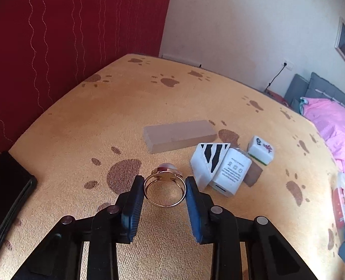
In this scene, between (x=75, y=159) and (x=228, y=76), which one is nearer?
(x=75, y=159)

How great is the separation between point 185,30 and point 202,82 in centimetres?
126.4

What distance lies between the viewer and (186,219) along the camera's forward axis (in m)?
0.123

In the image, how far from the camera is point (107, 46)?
12.41 inches

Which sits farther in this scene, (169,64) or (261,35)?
(261,35)

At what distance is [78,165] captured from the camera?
0.132 meters

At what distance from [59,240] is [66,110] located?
0.616ft

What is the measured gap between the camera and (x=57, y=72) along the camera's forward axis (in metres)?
0.179

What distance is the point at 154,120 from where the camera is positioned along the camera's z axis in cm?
20.7

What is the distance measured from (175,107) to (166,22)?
1426 millimetres

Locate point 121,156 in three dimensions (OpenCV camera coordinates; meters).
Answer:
(-0.053, 0.017, 0.154)

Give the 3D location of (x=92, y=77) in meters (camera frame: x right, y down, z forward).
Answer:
(-0.157, -0.124, 0.262)

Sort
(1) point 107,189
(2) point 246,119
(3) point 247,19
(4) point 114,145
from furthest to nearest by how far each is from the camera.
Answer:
(3) point 247,19
(2) point 246,119
(4) point 114,145
(1) point 107,189

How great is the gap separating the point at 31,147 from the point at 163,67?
1.130 ft

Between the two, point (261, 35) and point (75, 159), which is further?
point (261, 35)

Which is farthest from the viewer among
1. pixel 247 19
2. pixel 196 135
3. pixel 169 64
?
pixel 247 19

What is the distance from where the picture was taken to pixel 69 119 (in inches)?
6.78

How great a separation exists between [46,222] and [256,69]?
1815 mm

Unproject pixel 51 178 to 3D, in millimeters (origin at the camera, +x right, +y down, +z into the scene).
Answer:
(-115, 37, 112)

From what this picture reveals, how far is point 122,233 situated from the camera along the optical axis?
6.5 cm

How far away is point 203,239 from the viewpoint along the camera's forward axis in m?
0.065

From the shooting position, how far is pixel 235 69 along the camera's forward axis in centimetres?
140.8

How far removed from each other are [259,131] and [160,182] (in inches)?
8.36
